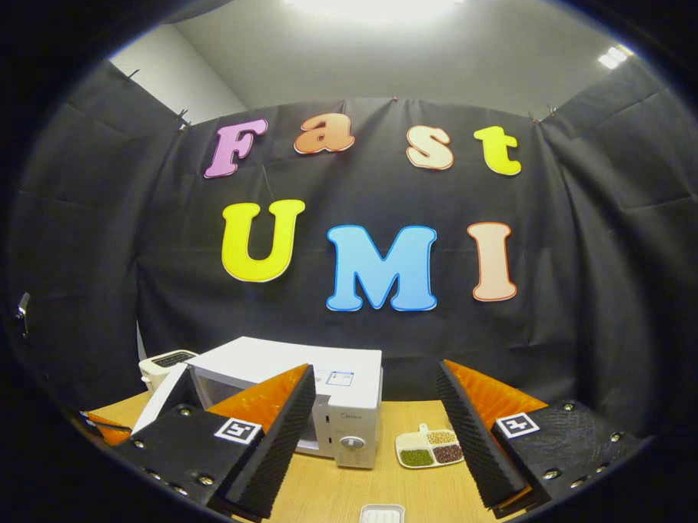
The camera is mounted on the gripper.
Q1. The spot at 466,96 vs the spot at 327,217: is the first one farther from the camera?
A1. yes

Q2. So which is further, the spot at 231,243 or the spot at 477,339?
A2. the spot at 231,243

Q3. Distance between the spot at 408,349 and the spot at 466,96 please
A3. 227.5 centimetres

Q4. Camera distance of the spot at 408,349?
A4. 70.2 centimetres

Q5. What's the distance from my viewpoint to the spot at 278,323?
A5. 75.9 centimetres

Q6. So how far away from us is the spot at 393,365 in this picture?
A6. 70.0 centimetres

